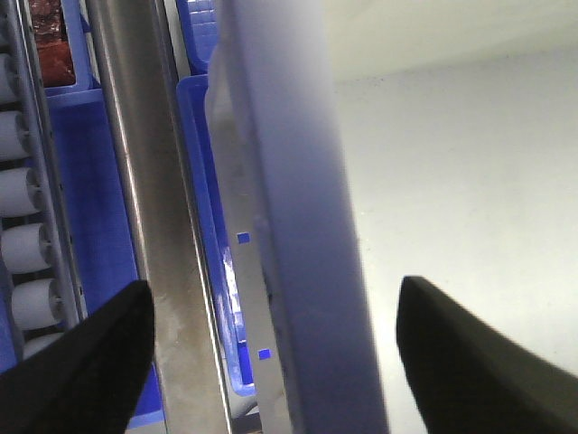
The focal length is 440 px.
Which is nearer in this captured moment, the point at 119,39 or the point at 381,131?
the point at 119,39

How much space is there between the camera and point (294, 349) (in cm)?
9.8

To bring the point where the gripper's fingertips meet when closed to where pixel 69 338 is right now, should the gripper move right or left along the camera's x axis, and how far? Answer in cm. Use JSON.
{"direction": "left", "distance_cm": 4.0}

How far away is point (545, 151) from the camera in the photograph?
0.319 m

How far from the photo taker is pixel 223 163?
0.815ft

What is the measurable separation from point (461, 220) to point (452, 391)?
237mm

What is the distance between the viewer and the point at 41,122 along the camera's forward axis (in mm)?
298

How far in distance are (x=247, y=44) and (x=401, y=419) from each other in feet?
0.923

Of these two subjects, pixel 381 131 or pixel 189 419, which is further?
pixel 381 131

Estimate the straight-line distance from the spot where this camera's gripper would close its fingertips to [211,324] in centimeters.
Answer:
15.5

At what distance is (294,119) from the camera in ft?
0.323

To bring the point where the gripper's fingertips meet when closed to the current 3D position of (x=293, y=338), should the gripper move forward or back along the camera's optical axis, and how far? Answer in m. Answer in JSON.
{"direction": "back", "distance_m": 0.023}

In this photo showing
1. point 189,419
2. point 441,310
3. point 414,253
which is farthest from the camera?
point 414,253

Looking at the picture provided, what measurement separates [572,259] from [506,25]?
0.180 m

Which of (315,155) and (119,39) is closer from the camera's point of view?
(315,155)

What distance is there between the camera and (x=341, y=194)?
0.100 m

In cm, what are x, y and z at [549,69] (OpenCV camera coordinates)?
(19.5, -9.2, 32.1)

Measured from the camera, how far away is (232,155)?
243 mm

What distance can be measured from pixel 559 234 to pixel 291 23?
0.303 meters

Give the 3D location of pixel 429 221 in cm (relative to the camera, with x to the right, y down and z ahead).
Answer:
(10.3, 1.6, 30.3)

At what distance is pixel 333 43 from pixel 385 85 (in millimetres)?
98

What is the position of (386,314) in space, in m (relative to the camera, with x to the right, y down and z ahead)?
(0.072, 0.078, 0.296)

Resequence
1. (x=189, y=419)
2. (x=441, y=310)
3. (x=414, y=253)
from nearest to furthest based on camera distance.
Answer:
1. (x=441, y=310)
2. (x=189, y=419)
3. (x=414, y=253)

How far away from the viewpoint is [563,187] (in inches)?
12.58

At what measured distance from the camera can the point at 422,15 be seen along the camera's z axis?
0.205m

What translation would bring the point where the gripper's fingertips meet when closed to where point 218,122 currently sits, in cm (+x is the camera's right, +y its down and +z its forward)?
(-2.5, -6.2, 6.7)
